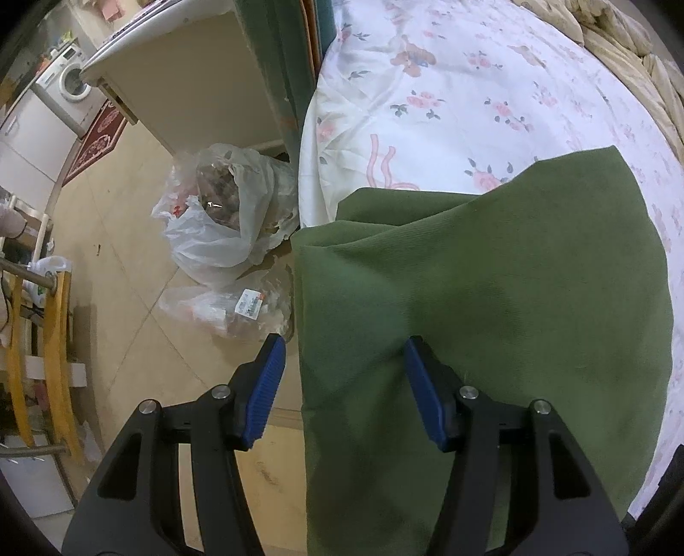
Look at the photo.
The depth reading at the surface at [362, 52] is 0.192 m.
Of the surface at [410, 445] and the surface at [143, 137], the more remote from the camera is the surface at [143, 137].
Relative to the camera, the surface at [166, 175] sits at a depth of 0.776 m.
